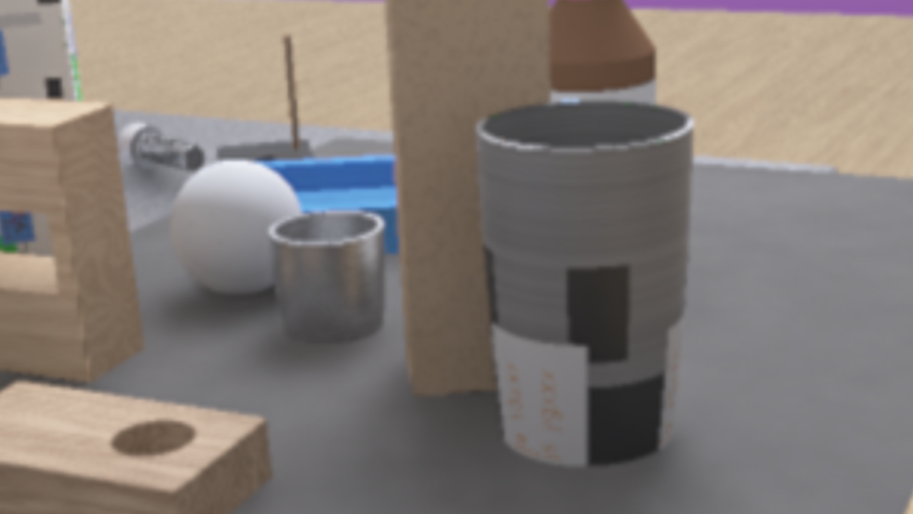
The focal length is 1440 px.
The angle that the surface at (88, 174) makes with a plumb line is 0 degrees.
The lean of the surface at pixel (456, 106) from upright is 0 degrees.
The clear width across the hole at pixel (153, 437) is 0.03 m.
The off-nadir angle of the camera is 72 degrees.
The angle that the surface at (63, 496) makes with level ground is 90 degrees.
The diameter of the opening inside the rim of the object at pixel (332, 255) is 0.04 m.
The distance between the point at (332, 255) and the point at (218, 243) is 0.07 m.
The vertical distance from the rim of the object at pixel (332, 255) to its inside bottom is 0.03 m.
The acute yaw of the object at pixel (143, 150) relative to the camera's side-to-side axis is 45 degrees.
